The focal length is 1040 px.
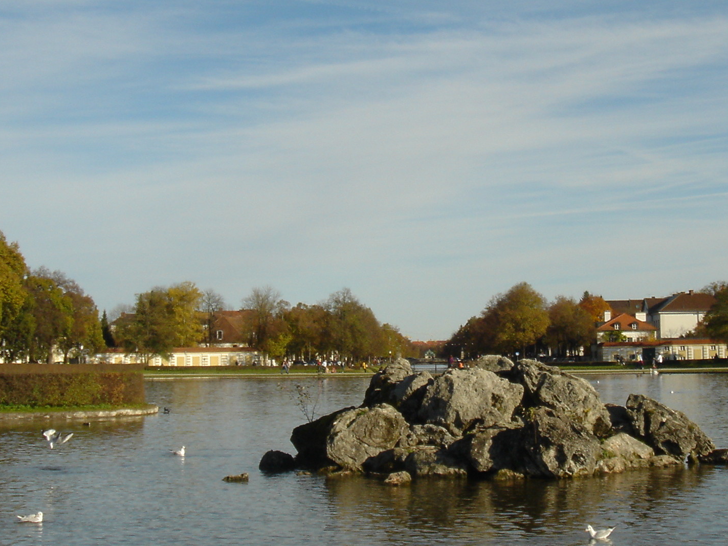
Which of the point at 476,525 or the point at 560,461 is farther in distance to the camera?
the point at 560,461

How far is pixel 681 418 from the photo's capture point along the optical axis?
37930 mm

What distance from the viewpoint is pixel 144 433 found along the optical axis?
170 feet

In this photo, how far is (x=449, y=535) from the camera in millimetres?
24580

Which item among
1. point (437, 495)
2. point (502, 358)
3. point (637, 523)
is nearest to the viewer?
point (637, 523)

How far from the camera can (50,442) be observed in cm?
4112

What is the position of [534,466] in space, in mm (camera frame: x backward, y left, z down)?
(-33569, -5472, 6196)

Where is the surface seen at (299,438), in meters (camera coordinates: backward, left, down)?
(-39.26, 2.34, 6.08)

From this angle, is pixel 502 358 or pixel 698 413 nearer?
pixel 502 358

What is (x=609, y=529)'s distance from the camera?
2323 cm

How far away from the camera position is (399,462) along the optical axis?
1396 inches

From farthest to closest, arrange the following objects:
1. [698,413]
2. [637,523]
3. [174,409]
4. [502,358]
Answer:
[174,409]
[698,413]
[502,358]
[637,523]

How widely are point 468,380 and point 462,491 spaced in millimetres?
5980

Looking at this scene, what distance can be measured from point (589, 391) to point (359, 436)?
27.6ft

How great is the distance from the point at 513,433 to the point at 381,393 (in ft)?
24.4

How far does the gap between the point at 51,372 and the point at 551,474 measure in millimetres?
35015

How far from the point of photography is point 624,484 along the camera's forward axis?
105 ft

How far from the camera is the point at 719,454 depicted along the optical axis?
119ft

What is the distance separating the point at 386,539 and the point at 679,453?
16.1m

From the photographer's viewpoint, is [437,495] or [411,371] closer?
[437,495]

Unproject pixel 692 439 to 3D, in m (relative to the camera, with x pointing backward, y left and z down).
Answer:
(-37.02, -11.77, 5.96)

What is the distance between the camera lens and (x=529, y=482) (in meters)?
33.0

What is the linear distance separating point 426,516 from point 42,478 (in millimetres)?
14020
